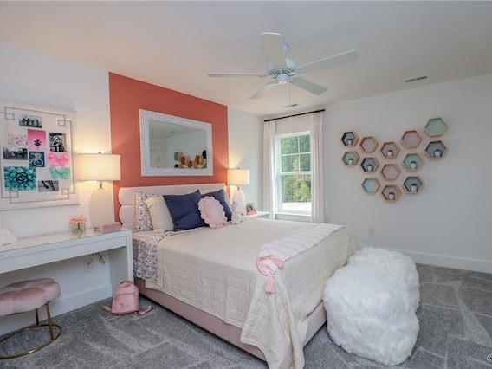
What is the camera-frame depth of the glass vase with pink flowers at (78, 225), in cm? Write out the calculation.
Edges: (78, 215), (78, 234)
True size across the line of sight ~ 18.8 cm
Size in the image = 234 - 215 = 19 px
Focal length ~ 260 px
Depth = focal length * true size / size in the image = 260 * 18.8 / 19 = 257.3 cm
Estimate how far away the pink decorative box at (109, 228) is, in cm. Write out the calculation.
Edges: (98, 229), (121, 225)
True size across the line of sight ~ 23.6 cm
Size in the image = sqrt((121 - 98)**2 + (229 - 225)**2) = 23 px
Depth = focal length * true size / size in the image = 260 * 23.6 / 23 = 266.8 cm
